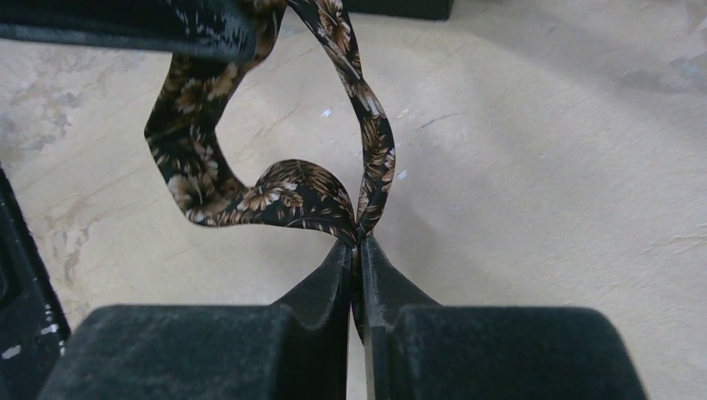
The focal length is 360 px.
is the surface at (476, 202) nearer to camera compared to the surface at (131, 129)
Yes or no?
Yes

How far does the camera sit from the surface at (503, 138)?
I'd estimate 216 millimetres.

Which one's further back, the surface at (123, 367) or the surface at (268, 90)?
The surface at (268, 90) is the more distant one.

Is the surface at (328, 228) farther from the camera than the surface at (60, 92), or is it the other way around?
The surface at (60, 92) sits farther back.

